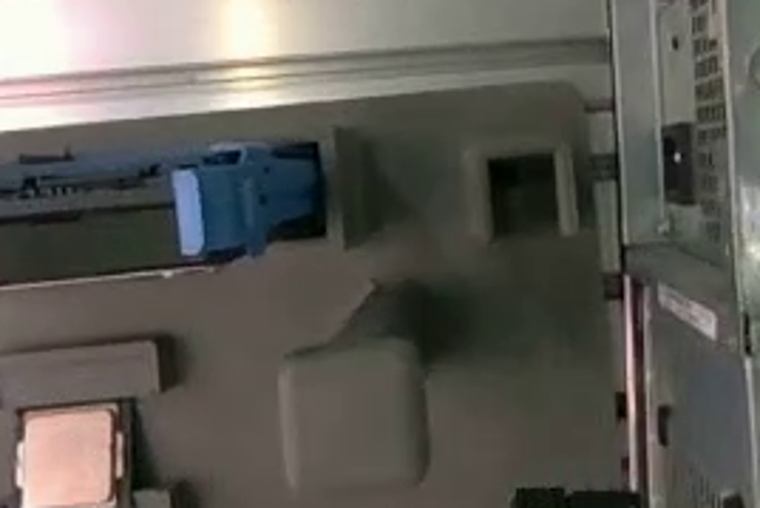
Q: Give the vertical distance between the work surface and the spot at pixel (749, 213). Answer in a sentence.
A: Its height is 17.2 cm.
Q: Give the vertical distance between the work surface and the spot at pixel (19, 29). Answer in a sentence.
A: It's 0.0 cm up.
